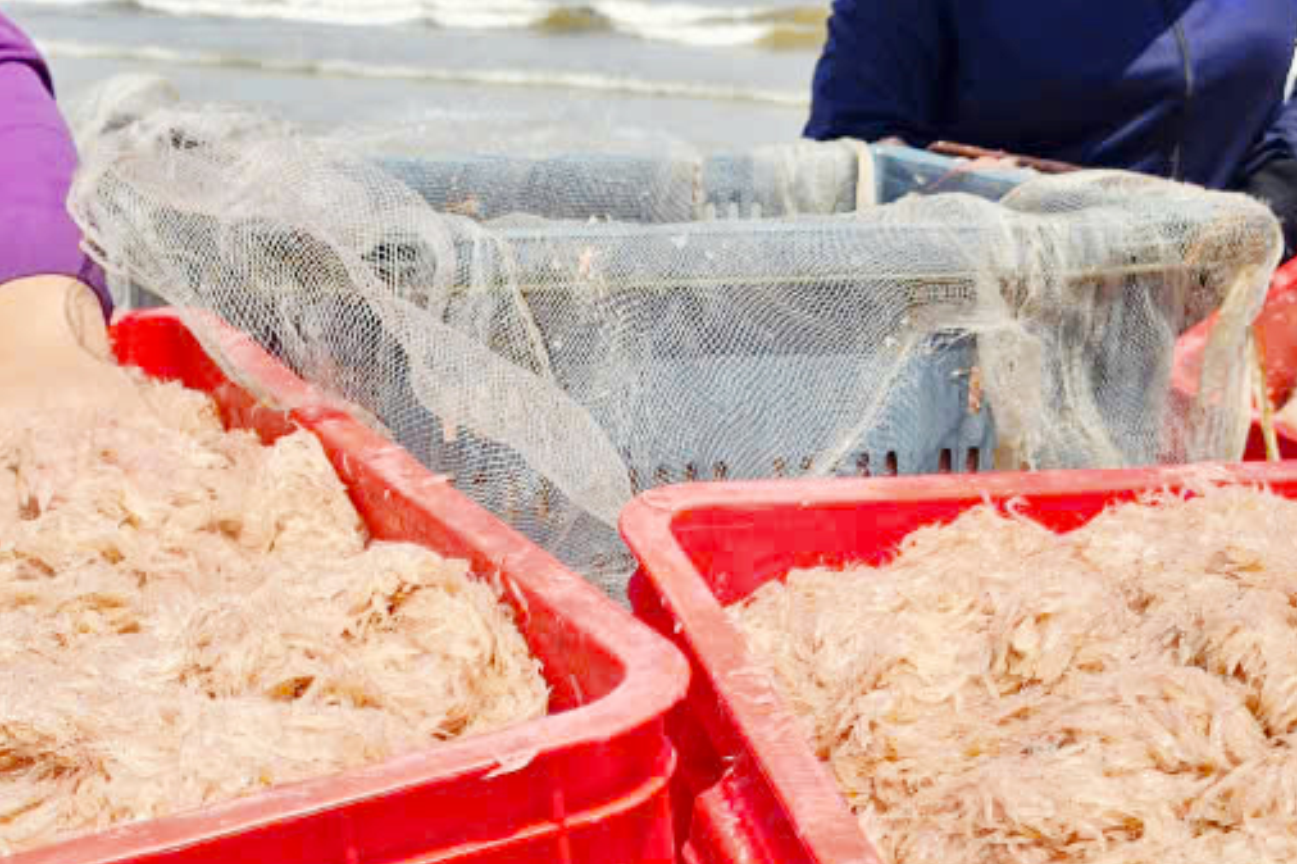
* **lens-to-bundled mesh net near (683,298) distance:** 1.27 m
